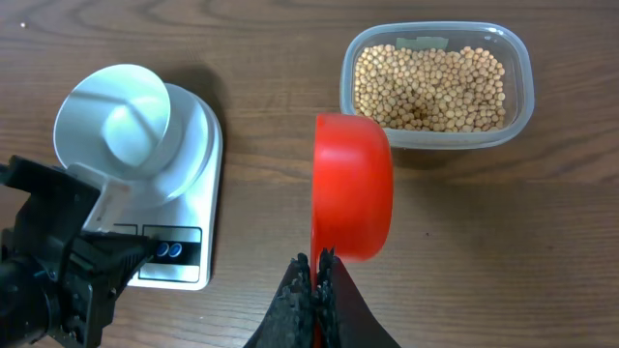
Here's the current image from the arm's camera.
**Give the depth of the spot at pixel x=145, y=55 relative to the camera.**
0.416 meters.

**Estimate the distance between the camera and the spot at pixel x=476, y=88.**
0.292 meters.

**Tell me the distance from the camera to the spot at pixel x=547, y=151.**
0.315 meters.

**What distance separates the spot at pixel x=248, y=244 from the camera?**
0.331 meters.

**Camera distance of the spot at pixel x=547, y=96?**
0.330 meters.

